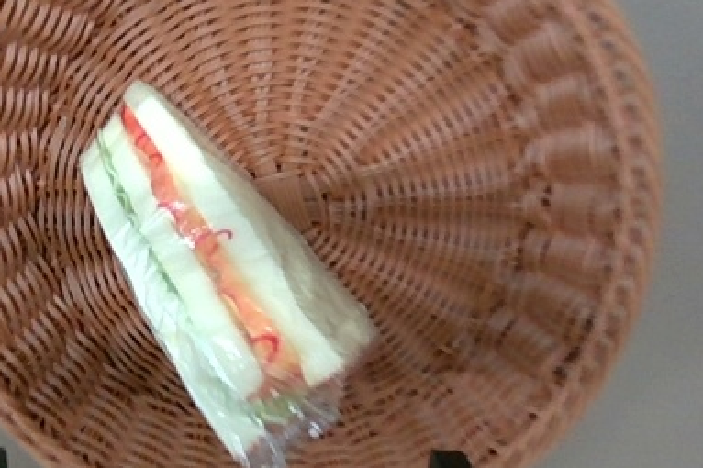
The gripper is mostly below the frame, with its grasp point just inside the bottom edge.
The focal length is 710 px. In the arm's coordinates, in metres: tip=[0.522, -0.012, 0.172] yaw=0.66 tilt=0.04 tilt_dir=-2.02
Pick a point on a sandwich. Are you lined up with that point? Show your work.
Sandwich: at (219, 276)
Spot straight below the gripper: (242, 373)
Error right in the picture: about -0.010 m
Error up in the picture: about 0.025 m
Picture right, in the arm's axes = (cos(yaw), sin(yaw)) = (cos(0.66), sin(0.66)) = (0.790, 0.613)
Picture up, in the arm's axes = (-sin(yaw), cos(yaw)) = (-0.613, 0.790)
Move = error right * picture right + error up * picture up = -0.010 * (0.790, 0.613) + 0.025 * (-0.613, 0.790) = (-0.023, 0.014) m
New position = tip + move = (0.522, -0.012) + (-0.023, 0.014) = (0.499, 0.002) m
Length of the move = sqrt((-0.023)^2 + 0.014^2) = 0.027 m
Lined up (within 0.02 m)? 0.027 >= 0.02, so no
